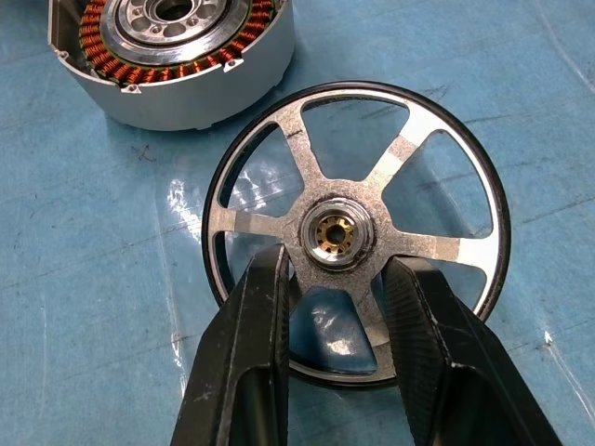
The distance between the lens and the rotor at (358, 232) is 9.3 cm.
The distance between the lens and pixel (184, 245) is 13.4 cm.
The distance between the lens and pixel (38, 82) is 17.3 cm.
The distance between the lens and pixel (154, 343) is 12.3 cm.
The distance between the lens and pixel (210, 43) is 13.4 cm.
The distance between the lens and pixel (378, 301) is 9.8 cm.
